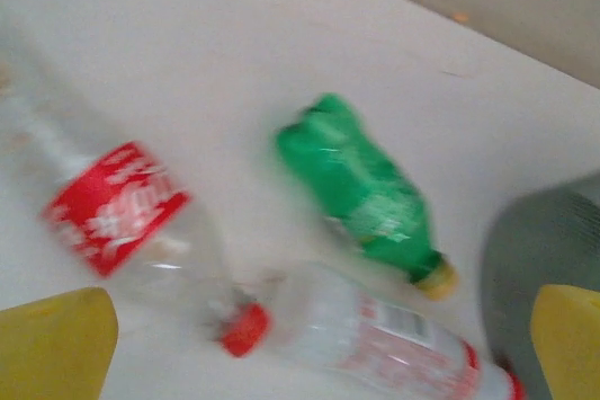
Q: How far is the red bottle labels at (x=113, y=207) beyond where the jaws currently end, along the gripper axis?
A) 214 millimeters
B) 108 millimeters
A: B
Q: Operator check: the red bottle labels at (x=113, y=207) left or right of TCP?
A) right
B) left
A: B
